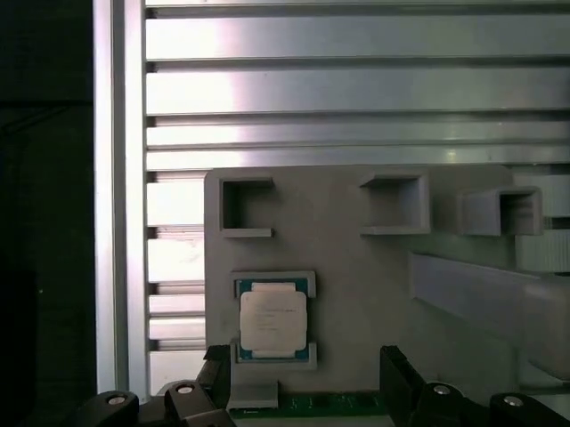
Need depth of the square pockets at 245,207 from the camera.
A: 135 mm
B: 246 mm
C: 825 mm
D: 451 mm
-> B
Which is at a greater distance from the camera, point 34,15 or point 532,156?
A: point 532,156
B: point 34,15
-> B
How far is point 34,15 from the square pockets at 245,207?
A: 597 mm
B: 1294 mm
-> B
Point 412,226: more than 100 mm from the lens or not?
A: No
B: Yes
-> B
